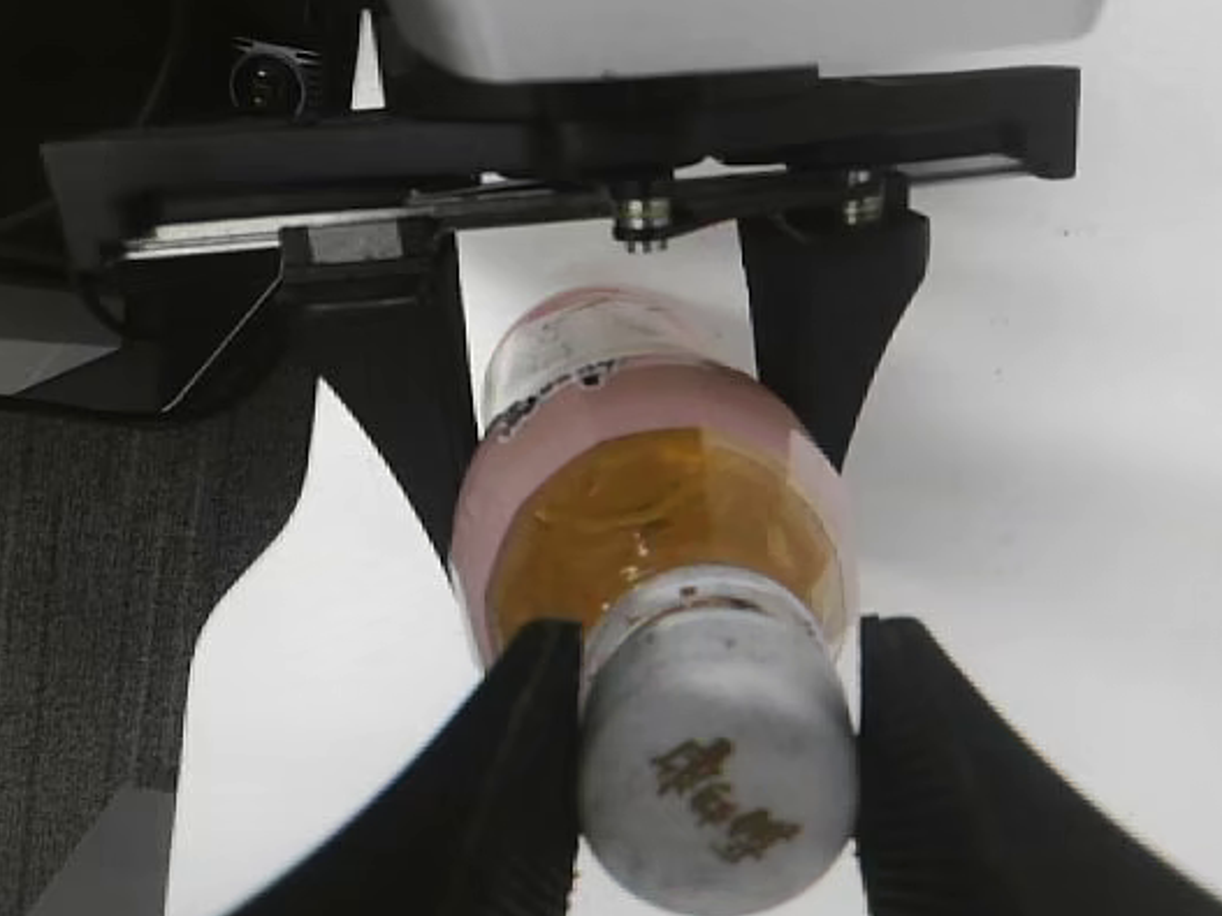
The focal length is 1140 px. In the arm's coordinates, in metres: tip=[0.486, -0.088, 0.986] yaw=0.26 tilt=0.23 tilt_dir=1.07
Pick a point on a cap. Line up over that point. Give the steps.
Cap: at (715, 766)
Spot straight below the gripper: (725, 709)
Gap right in the picture ~ -0.002 m
Gap up in the picture ~ -0.001 m
Picture right, in the arm's axes = (cos(yaw), sin(yaw)) = (cos(0.26), sin(0.26)) = (0.966, 0.257)
Picture up, in the arm's axes = (-sin(yaw), cos(yaw)) = (-0.257, 0.966)
Move = gap right * picture right + gap up * picture up = -0.002 * (0.966, 0.257) + (-0.001) * (-0.257, 0.966) = (-0.002, -0.001) m
Target = tip + move = (0.486, -0.088) + (-0.002, -0.001) = (0.484, -0.089) m
Distance to move = sqrt((-0.002)**2 + (-0.001)**2) = 0.002 m
Lined up before the move (within 0.02 m)? 0.002 < 0.02, so yes
